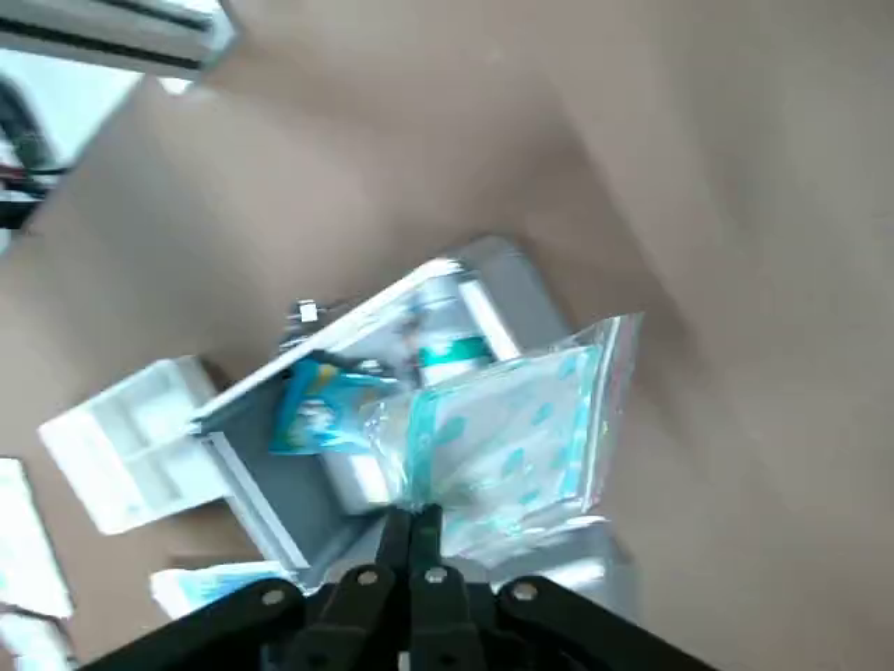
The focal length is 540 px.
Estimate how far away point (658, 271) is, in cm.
36.4
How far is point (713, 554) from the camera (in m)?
0.411
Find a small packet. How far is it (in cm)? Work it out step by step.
Position in the image: (317, 420)
Endpoints: (326, 450), (345, 372)
Apparent span = √((345 − 326)² + (450 − 372)²) = 80 px
Physical span ≈ 6.6 cm
Distance = focal length × physical span ÷ apparent span = 540 × 6.6 ÷ 80 = 44.5 cm
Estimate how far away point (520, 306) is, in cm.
32.8
